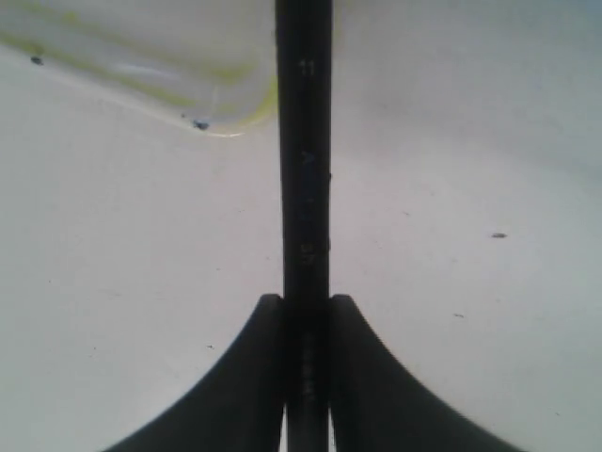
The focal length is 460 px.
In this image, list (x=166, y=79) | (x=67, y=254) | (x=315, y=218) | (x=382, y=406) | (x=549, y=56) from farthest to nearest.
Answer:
1. (x=67, y=254)
2. (x=166, y=79)
3. (x=549, y=56)
4. (x=315, y=218)
5. (x=382, y=406)

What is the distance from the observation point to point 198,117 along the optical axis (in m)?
0.175

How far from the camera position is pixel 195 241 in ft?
0.686

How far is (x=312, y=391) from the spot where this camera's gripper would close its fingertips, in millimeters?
20

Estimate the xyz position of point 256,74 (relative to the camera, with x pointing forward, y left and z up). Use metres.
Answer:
(0.170, 0.016, 0.048)

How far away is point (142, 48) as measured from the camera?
0.175 metres

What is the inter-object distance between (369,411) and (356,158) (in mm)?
120

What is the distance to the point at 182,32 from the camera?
170 mm

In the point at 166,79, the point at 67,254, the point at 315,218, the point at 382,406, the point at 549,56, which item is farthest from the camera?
the point at 67,254

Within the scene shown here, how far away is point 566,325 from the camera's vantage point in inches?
7.45

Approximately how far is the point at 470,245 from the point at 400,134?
0.053 metres

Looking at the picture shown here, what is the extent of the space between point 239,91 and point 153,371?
160 mm

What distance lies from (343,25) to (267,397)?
12.6 centimetres

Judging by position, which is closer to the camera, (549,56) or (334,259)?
(549,56)

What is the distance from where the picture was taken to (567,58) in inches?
5.94

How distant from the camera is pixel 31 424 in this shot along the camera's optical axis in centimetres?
29.0

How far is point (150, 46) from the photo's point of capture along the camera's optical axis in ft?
0.573

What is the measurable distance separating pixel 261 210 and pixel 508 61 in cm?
10.7

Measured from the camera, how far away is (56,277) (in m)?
0.234

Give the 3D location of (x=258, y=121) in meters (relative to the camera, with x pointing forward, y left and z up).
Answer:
(0.172, 0.015, 0.031)

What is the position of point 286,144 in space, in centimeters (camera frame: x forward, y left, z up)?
(10.3, 0.3, 1.3)

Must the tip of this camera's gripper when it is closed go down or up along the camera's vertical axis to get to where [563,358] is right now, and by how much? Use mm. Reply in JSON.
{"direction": "down", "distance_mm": 32}

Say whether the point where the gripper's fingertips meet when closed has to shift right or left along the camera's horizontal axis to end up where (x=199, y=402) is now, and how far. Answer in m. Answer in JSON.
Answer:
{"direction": "left", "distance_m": 0.017}

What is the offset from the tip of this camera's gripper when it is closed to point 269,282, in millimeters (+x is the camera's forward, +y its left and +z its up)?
(90, 15, -3)

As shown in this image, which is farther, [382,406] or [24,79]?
[24,79]

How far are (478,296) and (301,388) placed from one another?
0.115 m

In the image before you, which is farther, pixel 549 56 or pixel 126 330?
pixel 126 330
